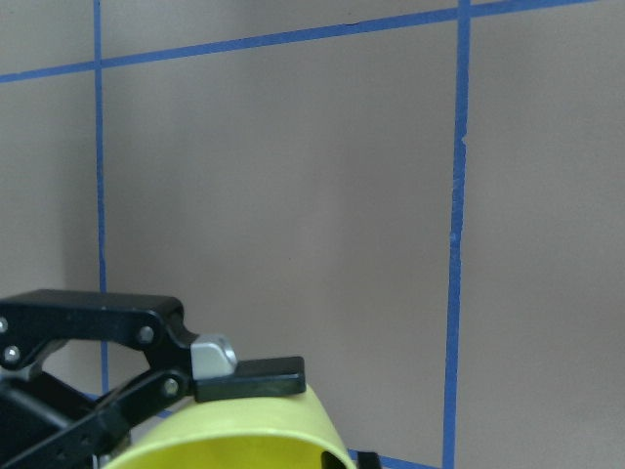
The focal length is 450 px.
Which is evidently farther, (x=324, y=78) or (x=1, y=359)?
(x=324, y=78)

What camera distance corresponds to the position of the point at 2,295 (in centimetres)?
60.8

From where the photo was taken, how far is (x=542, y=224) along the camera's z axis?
14.17 inches

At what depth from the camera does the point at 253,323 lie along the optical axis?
0.464 metres

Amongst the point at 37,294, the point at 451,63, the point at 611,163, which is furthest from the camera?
the point at 451,63

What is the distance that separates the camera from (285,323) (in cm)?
45.1

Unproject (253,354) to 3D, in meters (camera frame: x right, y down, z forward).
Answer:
(-0.061, 0.125, 0.466)

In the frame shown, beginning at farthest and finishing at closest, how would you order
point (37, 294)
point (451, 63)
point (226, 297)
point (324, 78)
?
1. point (226, 297)
2. point (324, 78)
3. point (451, 63)
4. point (37, 294)

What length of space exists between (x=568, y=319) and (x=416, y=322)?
120mm

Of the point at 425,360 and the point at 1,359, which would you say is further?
the point at 425,360

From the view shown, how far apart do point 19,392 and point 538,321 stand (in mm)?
353

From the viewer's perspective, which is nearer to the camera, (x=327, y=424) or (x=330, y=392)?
(x=327, y=424)

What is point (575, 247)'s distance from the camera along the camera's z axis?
0.352 m

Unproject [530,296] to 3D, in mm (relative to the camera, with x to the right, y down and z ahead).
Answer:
(177, 52, 366)

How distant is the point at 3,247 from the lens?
0.602 m

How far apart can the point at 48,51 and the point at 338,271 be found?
1.474ft

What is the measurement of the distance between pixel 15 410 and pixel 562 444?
384 mm

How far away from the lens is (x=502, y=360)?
1.237 ft

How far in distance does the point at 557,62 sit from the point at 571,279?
0.560 feet

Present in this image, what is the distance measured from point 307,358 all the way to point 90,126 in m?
0.367

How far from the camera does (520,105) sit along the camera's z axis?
0.360 meters

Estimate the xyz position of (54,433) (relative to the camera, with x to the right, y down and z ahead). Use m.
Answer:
(-0.105, 0.081, 0.182)

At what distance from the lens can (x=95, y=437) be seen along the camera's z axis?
0.177m
